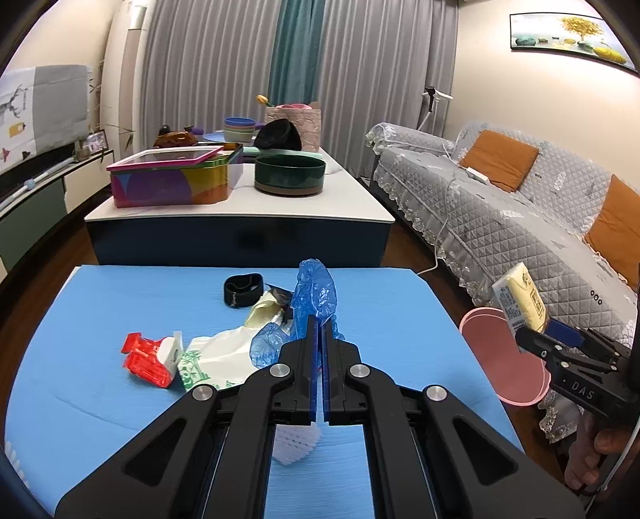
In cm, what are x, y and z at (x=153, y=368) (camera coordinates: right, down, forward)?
(-18.4, 12.1, 20.7)

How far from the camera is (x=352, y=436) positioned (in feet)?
0.662

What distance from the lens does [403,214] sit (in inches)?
53.61

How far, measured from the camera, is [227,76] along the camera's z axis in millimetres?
1532

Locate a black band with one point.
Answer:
(243, 288)

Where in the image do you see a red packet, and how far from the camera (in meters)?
(150, 358), 0.213 meters

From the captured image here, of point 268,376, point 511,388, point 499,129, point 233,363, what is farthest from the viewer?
point 499,129

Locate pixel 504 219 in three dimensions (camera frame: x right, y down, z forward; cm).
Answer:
(61.6, -13.4, 64.8)

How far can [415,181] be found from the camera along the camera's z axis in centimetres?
120.0

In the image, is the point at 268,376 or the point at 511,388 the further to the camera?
the point at 511,388

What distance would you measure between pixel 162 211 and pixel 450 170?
1.317m

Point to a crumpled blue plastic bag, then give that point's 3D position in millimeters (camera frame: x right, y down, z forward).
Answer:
(316,291), at (-2, 17, 131)

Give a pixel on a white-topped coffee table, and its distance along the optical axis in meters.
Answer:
[240, 207], 0.379 meters

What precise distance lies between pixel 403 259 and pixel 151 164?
3.523 ft

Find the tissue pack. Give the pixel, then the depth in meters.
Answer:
(521, 297), 0.156 meters

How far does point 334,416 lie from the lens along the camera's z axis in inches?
2.54

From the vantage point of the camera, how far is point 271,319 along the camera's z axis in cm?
29.3

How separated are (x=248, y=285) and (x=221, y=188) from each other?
6.89 inches

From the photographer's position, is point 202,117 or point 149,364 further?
point 202,117

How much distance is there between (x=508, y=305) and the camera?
0.550 ft

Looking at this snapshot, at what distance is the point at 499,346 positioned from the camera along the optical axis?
44.4 centimetres

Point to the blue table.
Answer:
(100, 303)

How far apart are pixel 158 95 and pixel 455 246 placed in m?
2.475
